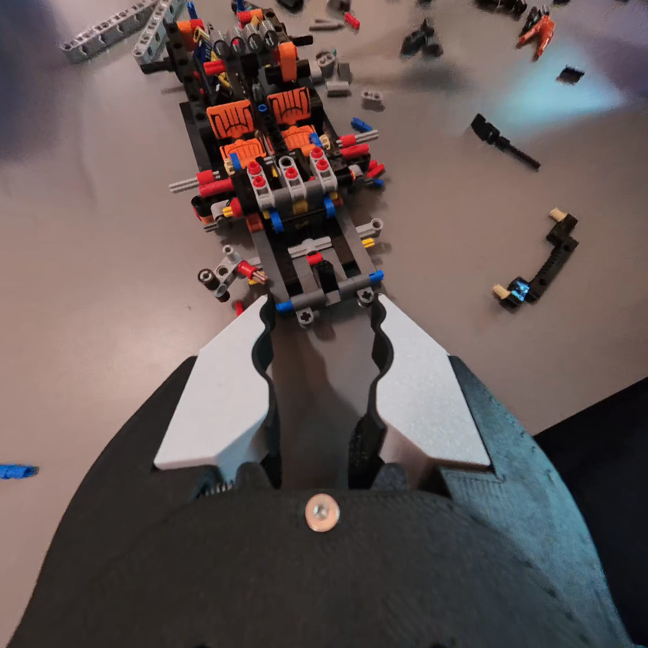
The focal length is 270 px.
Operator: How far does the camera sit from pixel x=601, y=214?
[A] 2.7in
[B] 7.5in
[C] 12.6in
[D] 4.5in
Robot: [B]
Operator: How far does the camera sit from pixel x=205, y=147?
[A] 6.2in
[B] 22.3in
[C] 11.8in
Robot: [A]
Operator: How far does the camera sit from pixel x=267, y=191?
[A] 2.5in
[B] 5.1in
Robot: [B]
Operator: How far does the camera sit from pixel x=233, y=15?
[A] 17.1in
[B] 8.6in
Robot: [B]
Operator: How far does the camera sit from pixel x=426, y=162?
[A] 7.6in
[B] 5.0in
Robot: [A]
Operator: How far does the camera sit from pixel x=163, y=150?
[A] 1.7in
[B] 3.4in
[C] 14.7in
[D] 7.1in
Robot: [D]
